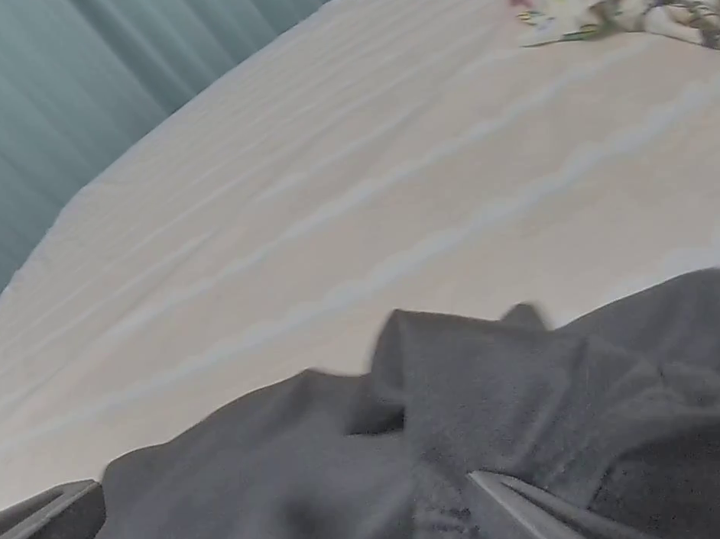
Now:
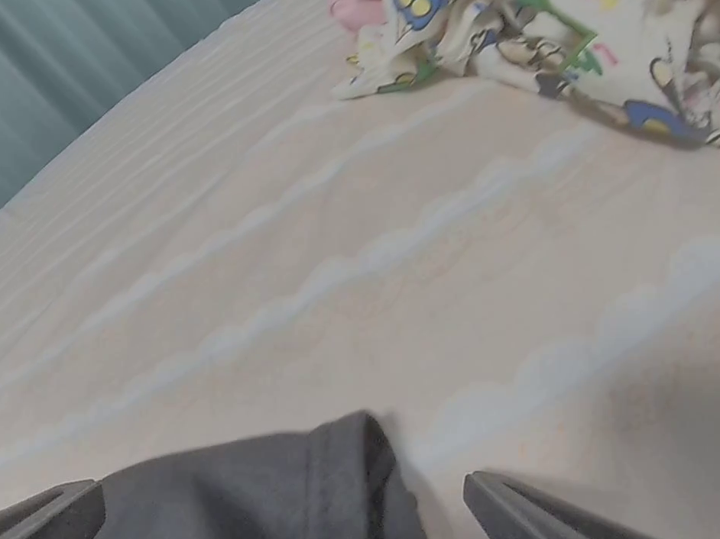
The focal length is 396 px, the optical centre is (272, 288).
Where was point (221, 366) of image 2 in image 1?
[507, 226]
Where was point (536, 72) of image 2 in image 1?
[697, 28]
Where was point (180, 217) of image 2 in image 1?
[385, 136]
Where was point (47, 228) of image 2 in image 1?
[176, 178]
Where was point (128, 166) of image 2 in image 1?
[272, 115]
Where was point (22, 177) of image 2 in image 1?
[106, 155]
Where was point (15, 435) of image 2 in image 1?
[216, 337]
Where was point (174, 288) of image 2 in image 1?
[412, 184]
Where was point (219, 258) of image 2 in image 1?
[458, 156]
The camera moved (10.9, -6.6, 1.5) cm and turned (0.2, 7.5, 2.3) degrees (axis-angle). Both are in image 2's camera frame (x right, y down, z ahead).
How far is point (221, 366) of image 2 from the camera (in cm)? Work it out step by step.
In image 1: (507, 226)
Lens distortion: too large to triangulate
Estimated depth ≈ 16.9 cm
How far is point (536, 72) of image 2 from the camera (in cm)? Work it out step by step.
In image 1: (697, 28)
Lens distortion: too large to triangulate
Estimated depth ≈ 15.8 cm
